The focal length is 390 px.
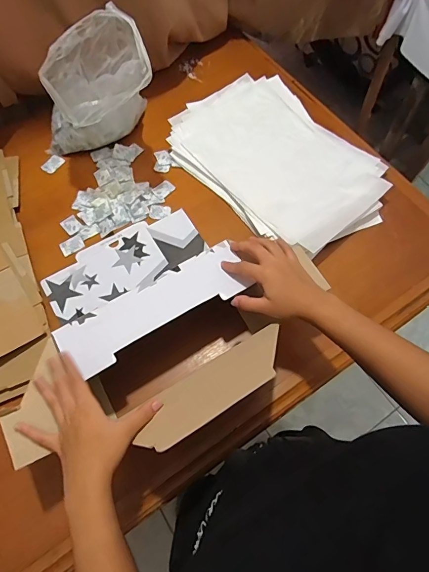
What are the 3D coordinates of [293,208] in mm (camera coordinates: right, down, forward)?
(142, -139, 690)

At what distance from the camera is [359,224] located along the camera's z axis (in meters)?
0.687

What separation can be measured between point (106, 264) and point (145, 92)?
0.414 meters

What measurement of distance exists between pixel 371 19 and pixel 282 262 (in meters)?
0.903

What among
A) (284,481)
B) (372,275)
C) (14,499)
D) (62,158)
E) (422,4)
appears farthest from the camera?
(422,4)

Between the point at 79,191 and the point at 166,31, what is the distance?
36.0 cm

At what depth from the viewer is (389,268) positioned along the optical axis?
0.675 metres

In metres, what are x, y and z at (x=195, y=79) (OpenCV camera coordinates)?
(-0.042, -0.467, 0.872)

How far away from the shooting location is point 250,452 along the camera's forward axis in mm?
448

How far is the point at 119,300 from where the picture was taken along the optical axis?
21.01 inches

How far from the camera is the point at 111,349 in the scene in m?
0.502

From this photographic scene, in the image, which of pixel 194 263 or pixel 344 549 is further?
pixel 194 263

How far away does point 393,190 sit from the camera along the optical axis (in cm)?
72.9

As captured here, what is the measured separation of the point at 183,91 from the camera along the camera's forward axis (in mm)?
856

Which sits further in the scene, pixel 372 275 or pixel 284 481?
pixel 372 275

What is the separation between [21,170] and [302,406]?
1097 millimetres

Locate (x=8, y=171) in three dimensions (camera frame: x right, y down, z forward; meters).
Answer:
(-0.398, -0.221, 0.747)

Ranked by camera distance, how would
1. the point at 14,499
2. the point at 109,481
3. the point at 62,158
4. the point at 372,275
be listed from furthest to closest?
the point at 62,158 > the point at 372,275 > the point at 14,499 > the point at 109,481

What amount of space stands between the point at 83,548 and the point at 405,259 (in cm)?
63.3

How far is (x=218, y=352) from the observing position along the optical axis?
24.11 inches

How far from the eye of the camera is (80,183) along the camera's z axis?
744mm

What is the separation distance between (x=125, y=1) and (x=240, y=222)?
434 millimetres

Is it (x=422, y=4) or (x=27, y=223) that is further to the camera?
(x=422, y=4)
